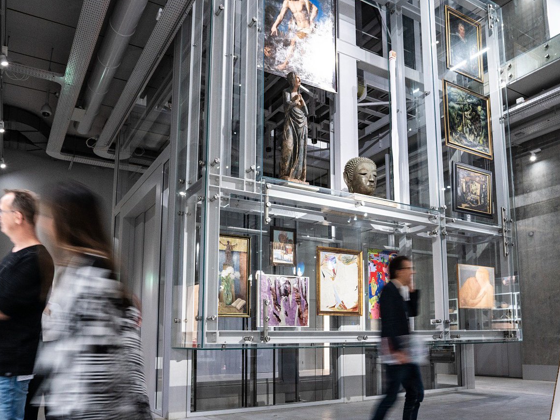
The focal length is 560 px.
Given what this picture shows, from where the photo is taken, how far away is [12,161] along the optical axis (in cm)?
1381

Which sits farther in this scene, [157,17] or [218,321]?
[157,17]

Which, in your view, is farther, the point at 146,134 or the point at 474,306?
the point at 146,134

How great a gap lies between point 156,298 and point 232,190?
10.1 feet

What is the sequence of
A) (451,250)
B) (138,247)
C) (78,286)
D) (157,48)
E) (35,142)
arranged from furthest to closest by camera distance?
(35,142) > (138,247) > (157,48) > (451,250) > (78,286)

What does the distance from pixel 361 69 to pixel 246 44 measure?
2.63 m

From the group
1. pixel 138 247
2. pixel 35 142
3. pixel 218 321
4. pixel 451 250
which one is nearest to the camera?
pixel 218 321

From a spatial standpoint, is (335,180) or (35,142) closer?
(335,180)

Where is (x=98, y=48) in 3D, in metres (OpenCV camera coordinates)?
(-2.77, -2.48, 8.88)

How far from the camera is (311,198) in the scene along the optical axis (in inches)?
213

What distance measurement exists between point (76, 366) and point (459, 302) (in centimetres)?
543

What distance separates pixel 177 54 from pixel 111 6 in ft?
5.50

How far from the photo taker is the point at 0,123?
11159 millimetres

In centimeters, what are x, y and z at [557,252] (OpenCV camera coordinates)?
(555, 84, 1078)

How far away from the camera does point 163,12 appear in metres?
6.92

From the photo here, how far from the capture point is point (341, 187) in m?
6.90

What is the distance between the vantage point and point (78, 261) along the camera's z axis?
4.86 ft

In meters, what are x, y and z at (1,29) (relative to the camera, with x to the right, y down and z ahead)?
(-4.06, -2.64, 8.57)

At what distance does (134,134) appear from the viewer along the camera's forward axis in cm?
922

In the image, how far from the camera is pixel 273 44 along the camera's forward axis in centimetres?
591

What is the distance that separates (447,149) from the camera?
6614mm

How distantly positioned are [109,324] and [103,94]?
27.1 ft

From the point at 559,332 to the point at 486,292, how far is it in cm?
522
